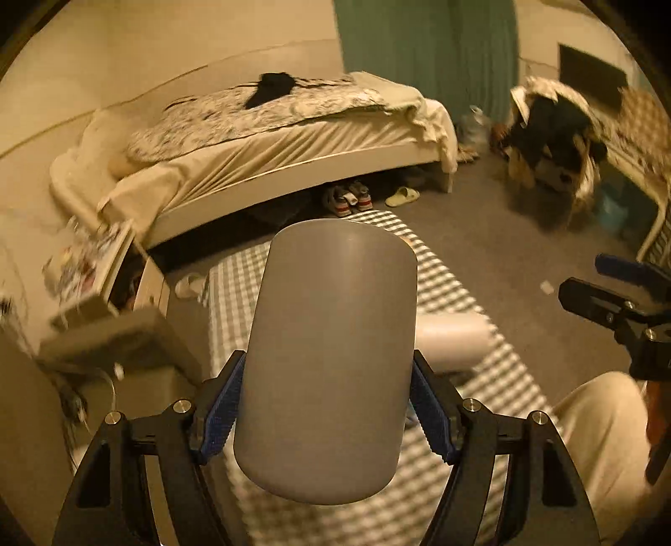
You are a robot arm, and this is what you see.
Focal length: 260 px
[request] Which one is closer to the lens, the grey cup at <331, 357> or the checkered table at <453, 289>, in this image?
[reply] The grey cup
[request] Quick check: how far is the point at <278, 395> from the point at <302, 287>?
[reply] 4.0 centimetres
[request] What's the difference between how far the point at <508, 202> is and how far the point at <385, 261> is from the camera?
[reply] 127.2 centimetres
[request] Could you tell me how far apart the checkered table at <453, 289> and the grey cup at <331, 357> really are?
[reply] 34.0 centimetres
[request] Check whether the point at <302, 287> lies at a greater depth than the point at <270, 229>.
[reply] Nope
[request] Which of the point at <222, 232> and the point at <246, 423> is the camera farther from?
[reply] The point at <222, 232>
